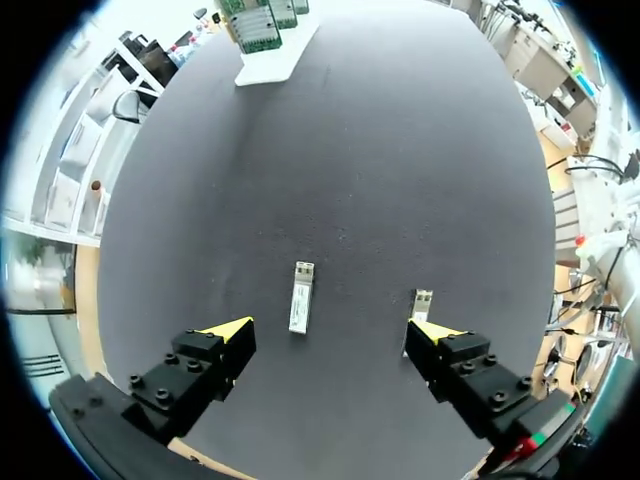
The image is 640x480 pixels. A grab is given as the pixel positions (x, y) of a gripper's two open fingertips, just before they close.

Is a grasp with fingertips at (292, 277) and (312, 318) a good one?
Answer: No

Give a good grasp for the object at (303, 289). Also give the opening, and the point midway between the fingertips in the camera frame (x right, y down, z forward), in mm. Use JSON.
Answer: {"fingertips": [[280, 294], [325, 300]], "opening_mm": 36, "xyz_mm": [-22, 42, 161]}

